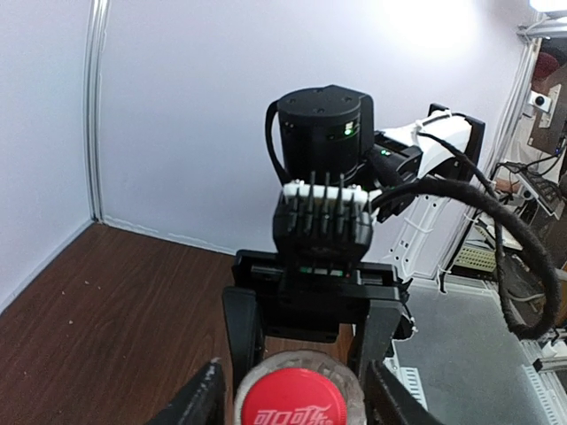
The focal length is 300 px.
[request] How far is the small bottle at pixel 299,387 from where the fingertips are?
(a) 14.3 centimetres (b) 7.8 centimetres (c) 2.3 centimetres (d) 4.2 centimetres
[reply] (c)
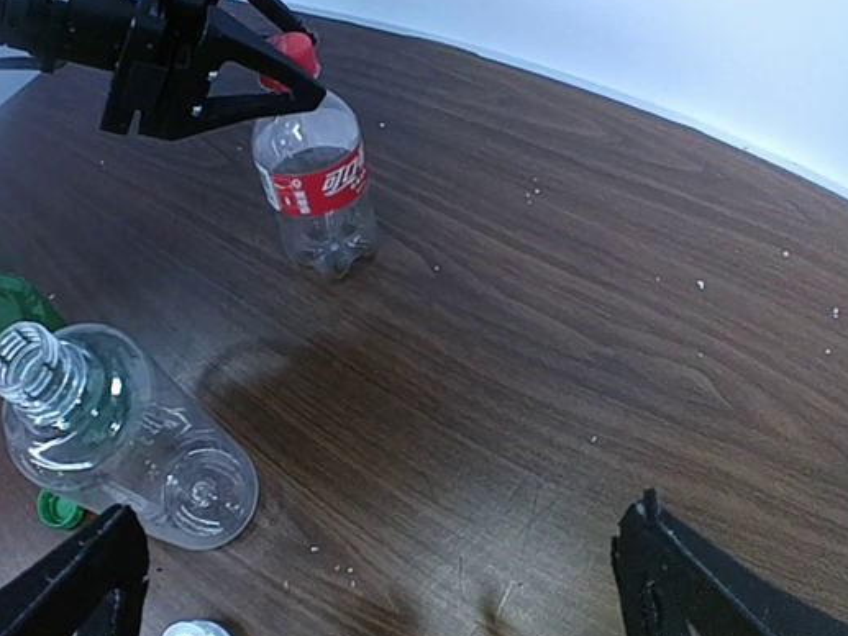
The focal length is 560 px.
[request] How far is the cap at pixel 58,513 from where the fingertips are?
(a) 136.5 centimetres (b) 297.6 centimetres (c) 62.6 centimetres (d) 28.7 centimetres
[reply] (d)
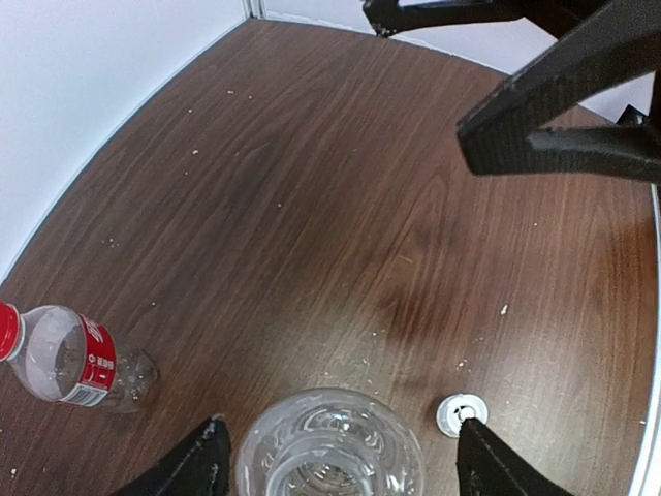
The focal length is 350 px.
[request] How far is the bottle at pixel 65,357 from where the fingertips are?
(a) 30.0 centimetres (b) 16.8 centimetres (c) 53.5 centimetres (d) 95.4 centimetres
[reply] (b)
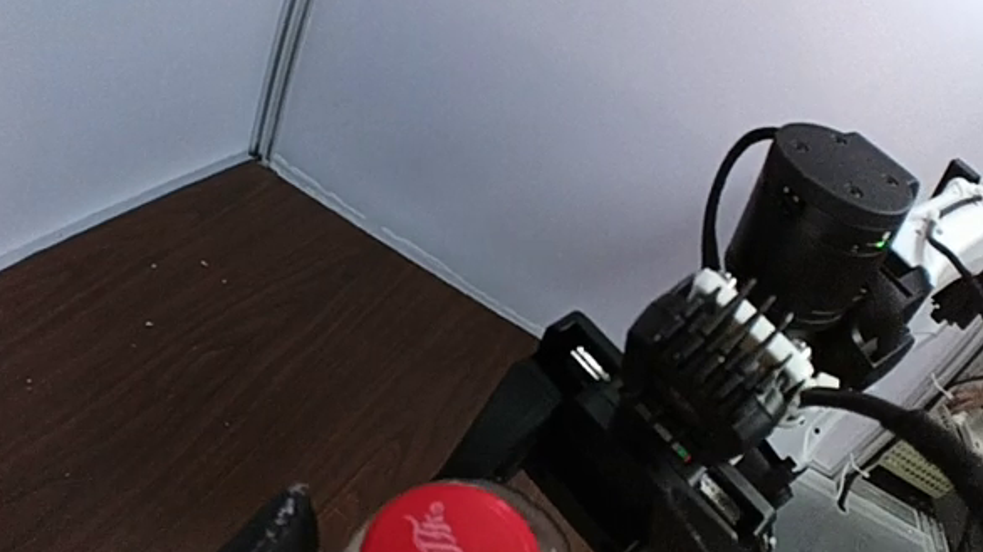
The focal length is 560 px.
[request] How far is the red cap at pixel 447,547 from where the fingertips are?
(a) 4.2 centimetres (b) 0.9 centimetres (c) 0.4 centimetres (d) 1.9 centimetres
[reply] (d)
